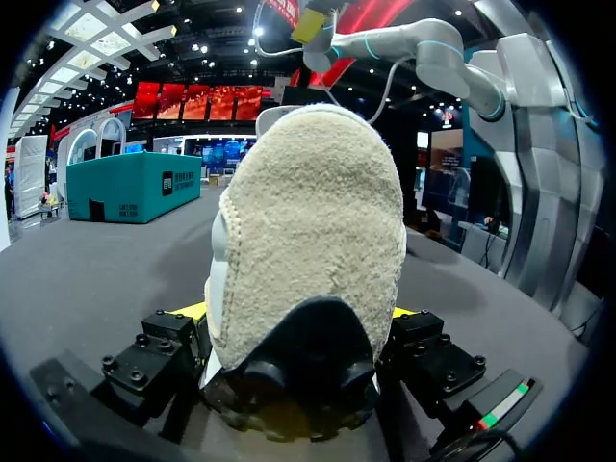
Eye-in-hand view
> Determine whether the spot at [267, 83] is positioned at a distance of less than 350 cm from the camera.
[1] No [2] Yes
1
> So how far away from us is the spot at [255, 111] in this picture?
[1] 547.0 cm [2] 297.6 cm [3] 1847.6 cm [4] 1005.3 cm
1
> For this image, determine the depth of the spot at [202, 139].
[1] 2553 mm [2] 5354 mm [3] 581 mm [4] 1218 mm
2
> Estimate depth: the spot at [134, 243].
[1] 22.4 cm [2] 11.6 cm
1
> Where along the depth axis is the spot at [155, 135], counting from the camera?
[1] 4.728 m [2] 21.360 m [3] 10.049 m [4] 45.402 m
1
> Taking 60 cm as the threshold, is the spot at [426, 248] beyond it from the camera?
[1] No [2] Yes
1
